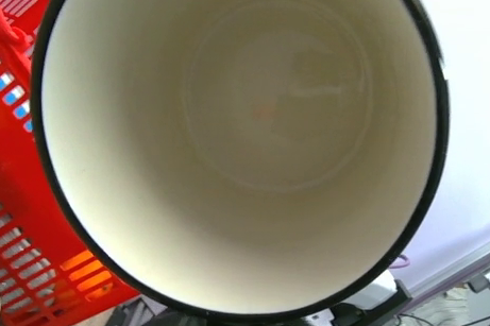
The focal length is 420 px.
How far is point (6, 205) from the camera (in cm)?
44.0
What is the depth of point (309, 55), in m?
0.13
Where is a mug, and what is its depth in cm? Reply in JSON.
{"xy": [242, 116], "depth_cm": 14.0}
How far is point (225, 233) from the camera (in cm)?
13.3
